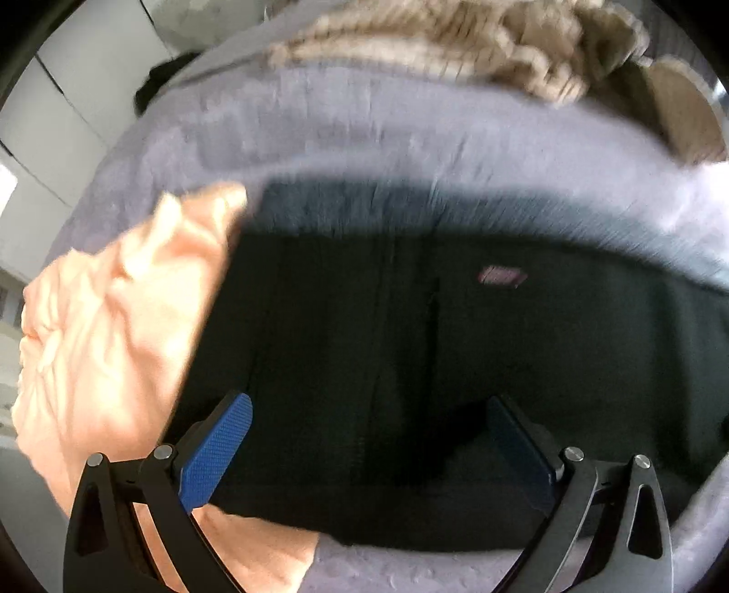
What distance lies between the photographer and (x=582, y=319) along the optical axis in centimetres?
13.2

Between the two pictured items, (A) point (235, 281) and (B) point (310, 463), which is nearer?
(B) point (310, 463)

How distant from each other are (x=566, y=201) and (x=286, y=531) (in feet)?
0.930

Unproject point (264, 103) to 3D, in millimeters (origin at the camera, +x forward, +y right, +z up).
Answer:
(270, -129, 259)

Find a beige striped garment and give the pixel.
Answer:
[455,41]

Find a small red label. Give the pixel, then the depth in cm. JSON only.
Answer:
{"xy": [501, 276], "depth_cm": 14.5}

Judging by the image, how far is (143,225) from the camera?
0.715ft

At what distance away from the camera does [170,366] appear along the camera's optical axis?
0.146m

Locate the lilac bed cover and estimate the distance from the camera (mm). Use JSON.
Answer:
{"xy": [364, 119], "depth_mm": 222}

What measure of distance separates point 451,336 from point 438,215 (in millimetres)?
72

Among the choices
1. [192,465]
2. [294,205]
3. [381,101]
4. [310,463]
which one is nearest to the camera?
[192,465]

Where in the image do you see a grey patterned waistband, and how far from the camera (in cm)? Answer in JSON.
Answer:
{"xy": [364, 205], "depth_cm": 16.7}

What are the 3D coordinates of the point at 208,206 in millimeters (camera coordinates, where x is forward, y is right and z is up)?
(196, -130, 85)

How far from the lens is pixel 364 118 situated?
0.222m

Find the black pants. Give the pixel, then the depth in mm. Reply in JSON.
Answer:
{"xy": [410, 346], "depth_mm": 138}

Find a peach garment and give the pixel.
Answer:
(109, 329)

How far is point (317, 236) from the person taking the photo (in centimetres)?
16.6

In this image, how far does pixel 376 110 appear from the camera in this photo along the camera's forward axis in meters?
0.225

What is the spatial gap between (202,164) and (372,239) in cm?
23.7

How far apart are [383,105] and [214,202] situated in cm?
18.3

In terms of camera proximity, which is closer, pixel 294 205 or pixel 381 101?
pixel 294 205

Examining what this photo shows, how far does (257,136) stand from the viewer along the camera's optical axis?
0.243 meters

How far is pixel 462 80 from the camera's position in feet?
0.774
